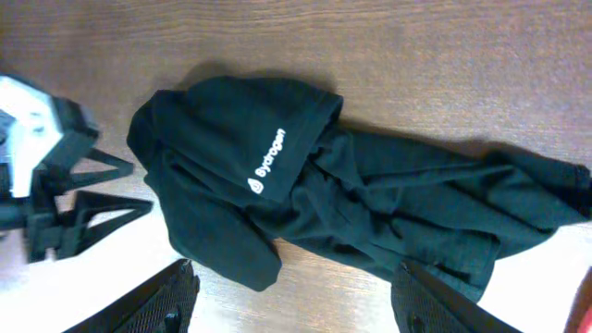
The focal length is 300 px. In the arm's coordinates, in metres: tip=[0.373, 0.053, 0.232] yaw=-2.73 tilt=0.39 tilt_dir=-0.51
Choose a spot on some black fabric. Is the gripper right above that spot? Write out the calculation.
Black fabric: at (375, 199)
Going straight down, the gripper lands at: (344, 178)
Gap right in the picture ≈ 0.029 m
Gap up in the picture ≈ -0.021 m
Picture right, in the arm's axes = (cos(yaw), sin(yaw)) = (cos(-2.73), sin(-2.73)) = (-0.916, -0.400)
Picture up, in the arm's axes = (-sin(yaw), cos(yaw)) = (0.400, -0.916)
Move = gap right × picture right + gap up × picture up = 0.029 × (-0.916, -0.400) + (-0.021) × (0.400, -0.916) = (-0.035, 0.008) m
Target = tip + move = (0.373, 0.053) + (-0.035, 0.008) = (0.338, 0.061) m
Length of the move = √((-0.035)² + 0.008²) = 0.036 m
Lined up (within 0.02 m)? 0.036 ≥ 0.02, so no
